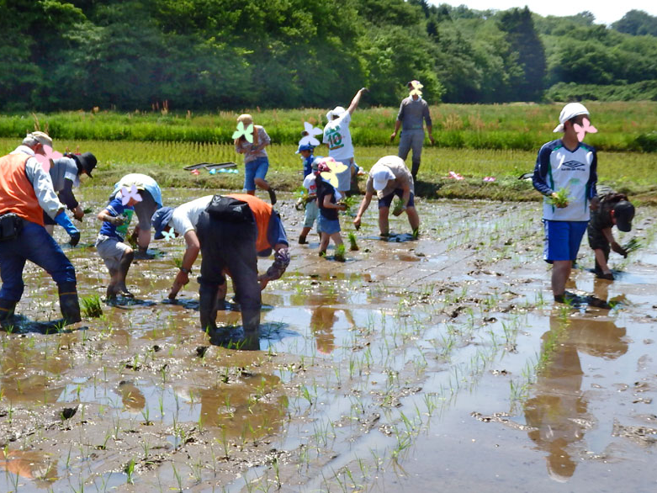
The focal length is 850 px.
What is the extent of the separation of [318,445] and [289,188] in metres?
12.6

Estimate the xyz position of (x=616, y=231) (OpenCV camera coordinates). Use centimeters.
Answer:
(407, -21, 1205)

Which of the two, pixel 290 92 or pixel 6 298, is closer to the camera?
pixel 6 298

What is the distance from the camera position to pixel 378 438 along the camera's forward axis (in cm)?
484

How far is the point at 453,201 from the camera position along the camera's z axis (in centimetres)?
1583

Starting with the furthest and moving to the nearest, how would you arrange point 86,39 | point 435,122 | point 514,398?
point 86,39, point 435,122, point 514,398

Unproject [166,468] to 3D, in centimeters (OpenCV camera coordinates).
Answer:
(-84, 115, 446)

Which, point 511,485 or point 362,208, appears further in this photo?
point 362,208

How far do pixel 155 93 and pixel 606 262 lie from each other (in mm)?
41043

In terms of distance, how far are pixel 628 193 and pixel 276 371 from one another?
10856 mm

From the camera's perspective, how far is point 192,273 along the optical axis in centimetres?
971

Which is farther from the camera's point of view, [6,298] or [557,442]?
[6,298]

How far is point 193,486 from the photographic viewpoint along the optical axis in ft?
13.9

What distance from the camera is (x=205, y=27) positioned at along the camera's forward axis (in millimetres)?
50953

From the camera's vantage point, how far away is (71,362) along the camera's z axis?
6.36m

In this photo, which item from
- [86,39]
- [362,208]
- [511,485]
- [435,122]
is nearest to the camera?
[511,485]

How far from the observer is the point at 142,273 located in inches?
380

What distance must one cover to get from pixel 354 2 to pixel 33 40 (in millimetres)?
33844

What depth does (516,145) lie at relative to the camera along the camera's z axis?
23572 millimetres

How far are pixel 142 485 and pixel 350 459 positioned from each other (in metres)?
1.08

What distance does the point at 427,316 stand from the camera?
25.0ft

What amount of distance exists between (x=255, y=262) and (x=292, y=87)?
45.5 meters

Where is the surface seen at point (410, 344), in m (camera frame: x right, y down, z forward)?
(0.65, 0.78, 6.78)
